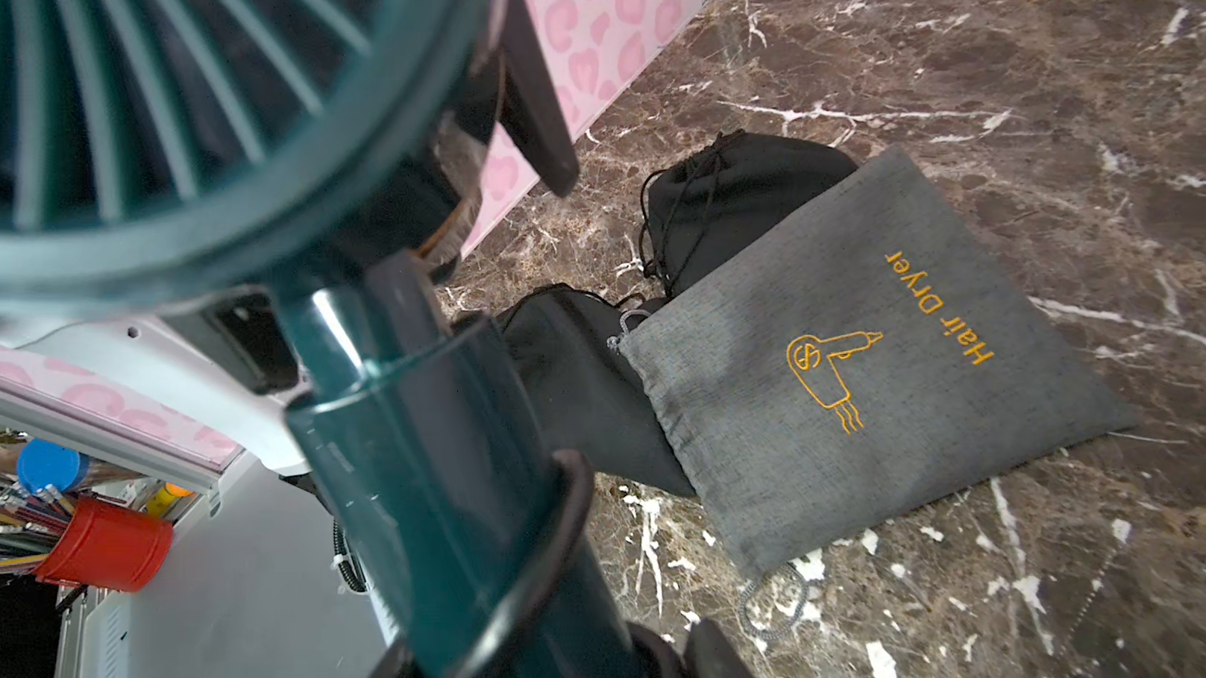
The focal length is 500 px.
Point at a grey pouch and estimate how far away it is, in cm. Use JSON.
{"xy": [855, 372], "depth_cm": 35.0}
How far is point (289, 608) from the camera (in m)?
0.53
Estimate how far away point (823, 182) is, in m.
0.39
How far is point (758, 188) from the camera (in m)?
0.42
